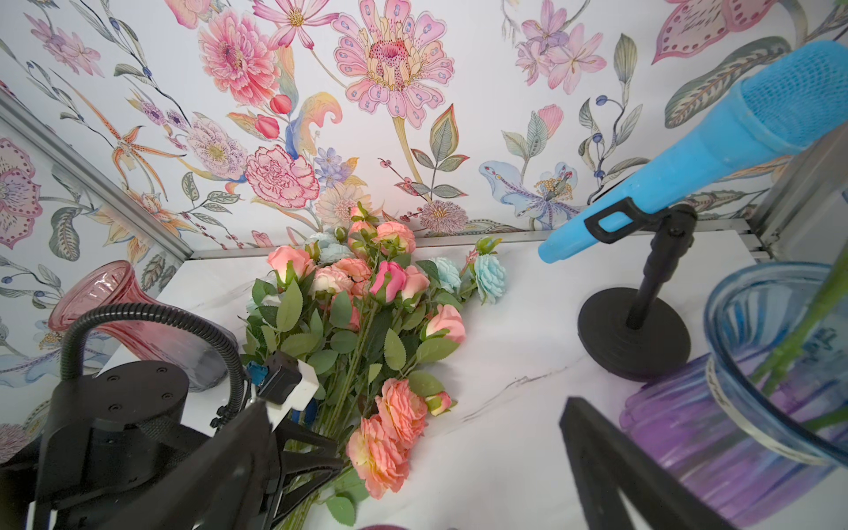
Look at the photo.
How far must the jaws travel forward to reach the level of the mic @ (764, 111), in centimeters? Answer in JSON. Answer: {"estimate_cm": 11.4}
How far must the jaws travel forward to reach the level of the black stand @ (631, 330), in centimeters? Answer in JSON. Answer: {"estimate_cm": 22.0}
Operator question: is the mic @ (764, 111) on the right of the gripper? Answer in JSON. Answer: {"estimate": true}
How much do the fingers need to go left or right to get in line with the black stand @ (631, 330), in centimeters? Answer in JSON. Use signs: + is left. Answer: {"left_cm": -25.9}
